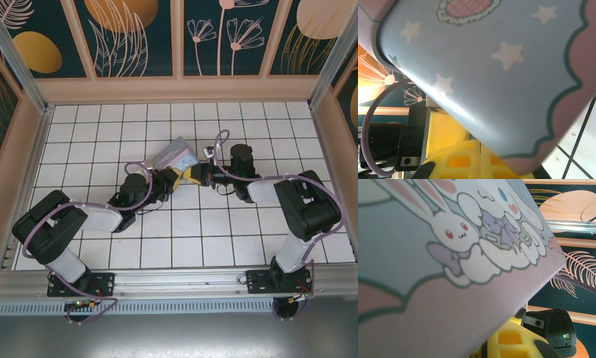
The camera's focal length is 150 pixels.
Input: Which sits in front relative to the camera, the surface at <561, 168> or the surface at <425, 128>?
Output: the surface at <425, 128>
Input: Which sits in front relative to the camera, the surface at <434, 143> or the surface at <377, 132>?
Output: the surface at <434, 143>
Input: Which sits in front relative to the camera, the surface at <455, 138> or the surface at <595, 116>?
Output: the surface at <455, 138>
Input: is the surface at <385, 74> closer than 42 centimetres to the camera
Output: no
Input: I'm wondering how far the surface at <595, 116> is from the surface at <385, 74>. In centimetres, please.
Output: 74.1 centimetres
Input: The surface at <561, 168> to the surface at <455, 138>, how far? In centimetres, please.
Output: 17.3 centimetres
